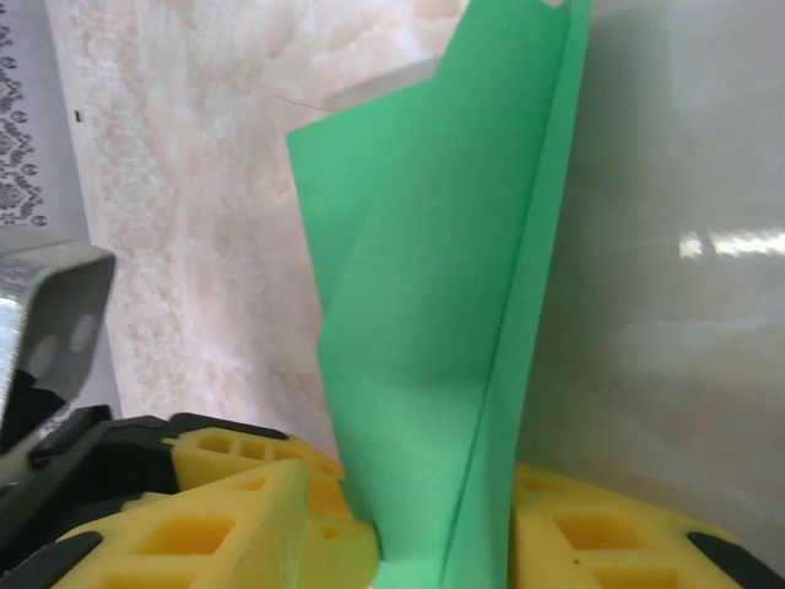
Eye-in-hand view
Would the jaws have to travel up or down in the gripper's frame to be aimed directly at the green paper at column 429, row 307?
Up.
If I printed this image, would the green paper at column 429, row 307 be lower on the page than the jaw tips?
No.
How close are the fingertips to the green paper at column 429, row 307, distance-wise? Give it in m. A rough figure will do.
About 0.03 m.
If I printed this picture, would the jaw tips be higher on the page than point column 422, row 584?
Yes.
